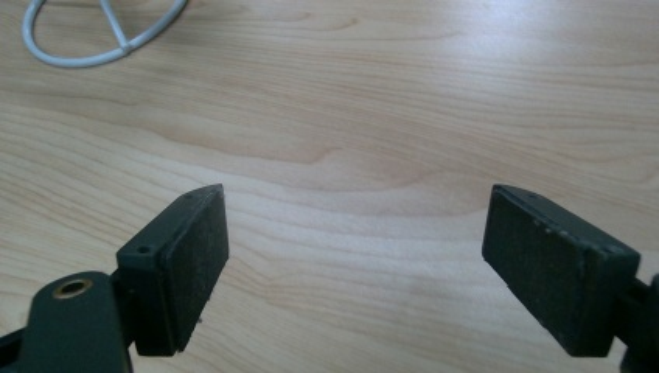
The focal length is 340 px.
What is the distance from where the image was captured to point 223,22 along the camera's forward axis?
0.235 m

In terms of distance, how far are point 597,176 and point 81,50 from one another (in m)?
0.332

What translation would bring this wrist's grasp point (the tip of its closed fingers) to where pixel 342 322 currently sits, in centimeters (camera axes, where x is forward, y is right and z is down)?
(3.4, -0.3, 5.3)

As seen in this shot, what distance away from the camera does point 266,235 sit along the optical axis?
16.7 centimetres

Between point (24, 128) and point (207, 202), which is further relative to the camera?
point (24, 128)

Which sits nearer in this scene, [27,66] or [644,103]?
[644,103]

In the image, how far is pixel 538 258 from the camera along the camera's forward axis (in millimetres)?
76

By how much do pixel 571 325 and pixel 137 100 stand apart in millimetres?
243

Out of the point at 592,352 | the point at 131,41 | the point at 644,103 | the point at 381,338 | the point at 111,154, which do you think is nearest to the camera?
the point at 592,352

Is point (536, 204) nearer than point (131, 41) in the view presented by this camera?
Yes

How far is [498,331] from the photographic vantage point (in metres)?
0.136

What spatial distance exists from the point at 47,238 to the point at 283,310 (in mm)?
140

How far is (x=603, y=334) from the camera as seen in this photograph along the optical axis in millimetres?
67

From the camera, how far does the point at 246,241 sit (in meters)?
0.167

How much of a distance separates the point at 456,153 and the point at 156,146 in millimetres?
169

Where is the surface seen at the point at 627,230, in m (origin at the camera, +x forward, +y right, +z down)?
(0.145, 0.129, 0.019)

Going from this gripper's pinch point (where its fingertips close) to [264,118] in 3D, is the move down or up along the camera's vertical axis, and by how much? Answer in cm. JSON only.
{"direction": "up", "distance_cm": 4.6}

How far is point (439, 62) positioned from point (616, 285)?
160 millimetres

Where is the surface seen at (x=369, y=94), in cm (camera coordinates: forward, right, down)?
(19.3, 2.3, -5.3)

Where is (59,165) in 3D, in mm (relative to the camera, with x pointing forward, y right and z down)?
(203, -163, -12)

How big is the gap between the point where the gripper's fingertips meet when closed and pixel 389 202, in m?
0.057

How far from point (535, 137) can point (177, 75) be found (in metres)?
0.215

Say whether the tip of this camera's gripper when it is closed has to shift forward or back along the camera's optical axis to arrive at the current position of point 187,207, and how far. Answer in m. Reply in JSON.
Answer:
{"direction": "back", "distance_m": 0.030}

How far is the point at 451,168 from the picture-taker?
16.8 centimetres

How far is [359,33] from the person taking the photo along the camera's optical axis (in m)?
0.213

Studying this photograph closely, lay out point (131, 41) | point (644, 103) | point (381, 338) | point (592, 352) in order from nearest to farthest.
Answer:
point (592, 352) → point (381, 338) → point (644, 103) → point (131, 41)

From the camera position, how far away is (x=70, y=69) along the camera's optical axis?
23.8 cm
